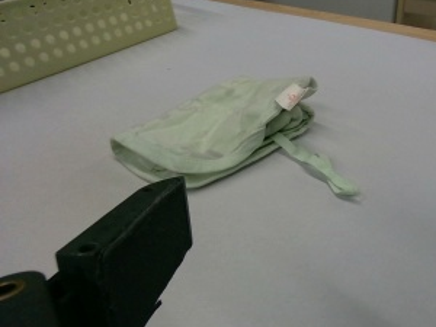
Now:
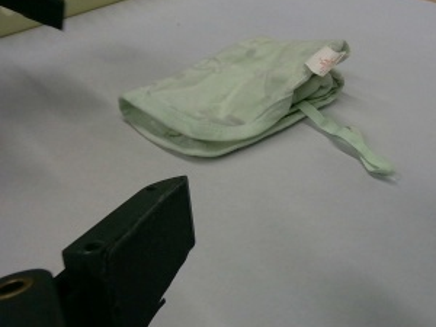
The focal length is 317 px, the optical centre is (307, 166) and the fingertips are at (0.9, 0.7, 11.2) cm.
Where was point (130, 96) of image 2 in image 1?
[120, 137]
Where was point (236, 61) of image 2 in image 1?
[217, 100]
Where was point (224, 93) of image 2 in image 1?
[205, 130]
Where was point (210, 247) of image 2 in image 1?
[188, 270]
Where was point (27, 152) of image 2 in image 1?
[25, 193]
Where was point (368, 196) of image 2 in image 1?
[334, 216]
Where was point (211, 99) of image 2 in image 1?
[193, 136]
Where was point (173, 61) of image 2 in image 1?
[162, 103]
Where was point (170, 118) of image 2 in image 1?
[155, 155]
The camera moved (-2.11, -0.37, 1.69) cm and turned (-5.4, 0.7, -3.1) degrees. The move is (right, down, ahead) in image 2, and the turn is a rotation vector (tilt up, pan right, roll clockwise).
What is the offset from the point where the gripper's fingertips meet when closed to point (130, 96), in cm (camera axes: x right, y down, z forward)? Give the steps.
Same point in image 1: (120, 137)
Lens distortion: small
Without the rotation = (120, 137) rotated by (5.4, -0.7, 3.1) degrees = (115, 96)
Parallax in x = 115 - 130 = -15 px
Pixels from centre = 115 - 307 = -192 px
Depth = (focal length * move right - pixels from centre * move ahead) / parallax = (317 * (-2.11) - (-192) * 1.69) / (-15) = (-668.87 - (-324.48)) / (-15) = -344.39 / (-15) = 23.0 cm
Right of the camera ≈ -13.0 cm
Down from the camera ≈ -5.1 cm
From the fingertips = (right, down, depth) - fingertips = (-13.0, -5.1, 23.0) - (0.9, 0.7, 11.2) = (-13.9, -5.8, 11.8) cm
Between the fingers? no
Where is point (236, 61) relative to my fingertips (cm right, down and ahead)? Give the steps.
Same point in image 1: (217, 100)
Lens distortion: small
Without the rotation = (217, 100) rotated by (5.4, -0.7, 3.1) degrees = (215, 63)
Parallax in x = 215 - 236 = -21 px
Pixels from centre = 215 - 307 = -92 px
Depth = (focal length * move right - pixels from centre * move ahead) / parallax = (317 * (-2.11) - (-92) * 1.69) / (-21) = (-668.87 - (-155.48)) / (-21) = -513.39 / (-21) = 24.4 cm
Right of the camera = (x - centre x) * depth / focal length = (236 - 307) * 24.4 / 317 = -5.5 cm
Down from the camera = (y - centre y) * depth / focal length = (61 - 166) * 24.4 / 317 = -8.1 cm
From the fingertips = (right, down, depth) - fingertips = (-5.5, -8.1, 24.4) - (0.9, 0.7, 11.2) = (-6.4, -8.8, 13.2) cm
Between the fingers? no
